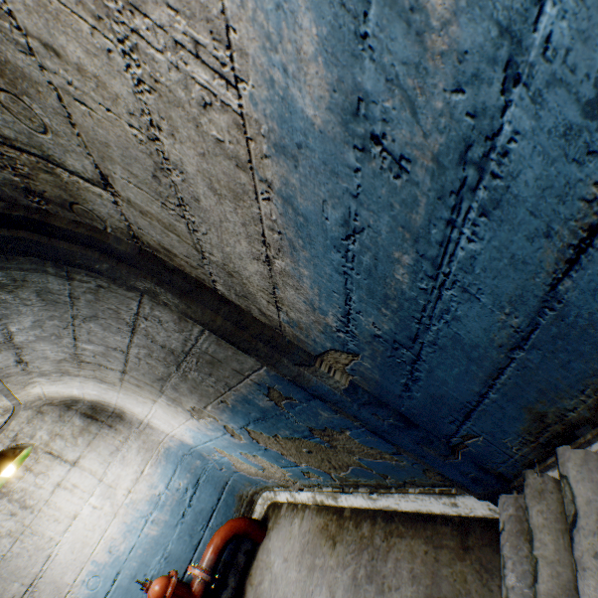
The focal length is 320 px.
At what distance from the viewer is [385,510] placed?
245 centimetres

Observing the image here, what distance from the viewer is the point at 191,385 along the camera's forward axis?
223 cm

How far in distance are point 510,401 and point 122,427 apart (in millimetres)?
4051

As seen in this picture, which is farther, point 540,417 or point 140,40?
point 540,417

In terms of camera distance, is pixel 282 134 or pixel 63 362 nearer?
pixel 282 134

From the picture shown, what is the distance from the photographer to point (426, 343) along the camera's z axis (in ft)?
3.57

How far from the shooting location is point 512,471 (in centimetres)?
152

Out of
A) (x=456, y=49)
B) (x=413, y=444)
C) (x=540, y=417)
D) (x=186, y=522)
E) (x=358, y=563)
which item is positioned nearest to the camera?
(x=456, y=49)

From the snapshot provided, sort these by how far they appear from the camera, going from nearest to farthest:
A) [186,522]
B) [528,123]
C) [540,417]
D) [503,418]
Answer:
[528,123]
[540,417]
[503,418]
[186,522]

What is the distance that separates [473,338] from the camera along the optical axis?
3.27 feet

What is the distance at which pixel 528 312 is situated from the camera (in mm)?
860

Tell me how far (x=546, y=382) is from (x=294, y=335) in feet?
2.91

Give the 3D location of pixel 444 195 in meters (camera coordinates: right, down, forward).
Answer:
(0.33, -0.23, 0.72)

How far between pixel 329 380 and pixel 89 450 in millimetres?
3509

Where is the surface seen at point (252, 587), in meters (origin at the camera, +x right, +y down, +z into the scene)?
(-0.49, 3.08, 3.34)

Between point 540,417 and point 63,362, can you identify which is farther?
point 63,362

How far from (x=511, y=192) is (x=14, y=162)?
1396 millimetres

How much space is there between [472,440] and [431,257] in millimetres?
1062

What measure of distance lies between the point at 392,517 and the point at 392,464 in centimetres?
75

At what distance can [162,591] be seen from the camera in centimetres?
307

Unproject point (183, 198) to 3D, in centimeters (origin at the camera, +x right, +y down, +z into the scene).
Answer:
(-36, -31, 100)

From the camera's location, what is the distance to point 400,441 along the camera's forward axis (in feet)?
5.14

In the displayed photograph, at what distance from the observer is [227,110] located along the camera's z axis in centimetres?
76
